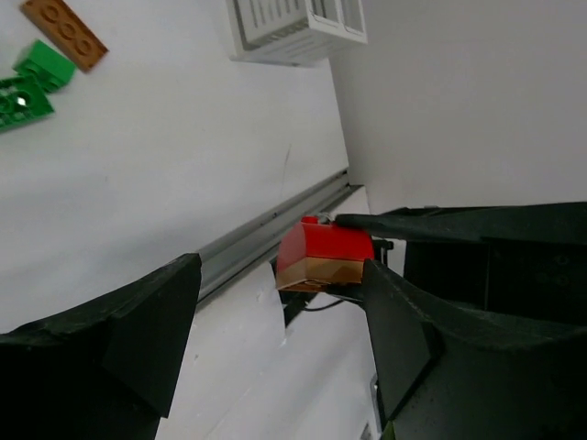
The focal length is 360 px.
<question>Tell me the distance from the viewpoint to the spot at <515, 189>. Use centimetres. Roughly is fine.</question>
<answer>68</answer>
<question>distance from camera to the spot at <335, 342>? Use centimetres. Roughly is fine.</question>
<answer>72</answer>
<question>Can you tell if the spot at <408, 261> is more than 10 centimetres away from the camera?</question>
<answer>Yes.</answer>
